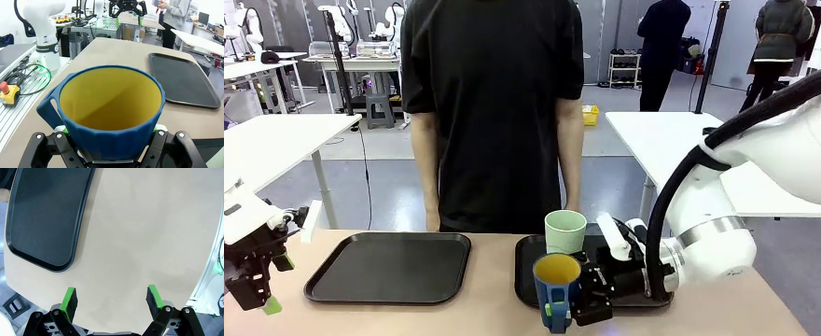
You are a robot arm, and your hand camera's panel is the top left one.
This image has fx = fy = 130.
farther from lens, the dark blue mug near (110,115) or pixel (77,30)	Pixel (77,30)
nearer the camera, pixel (216,145) or pixel (99,0)	Pixel (216,145)
pixel (219,116) distance from lens	0.3m
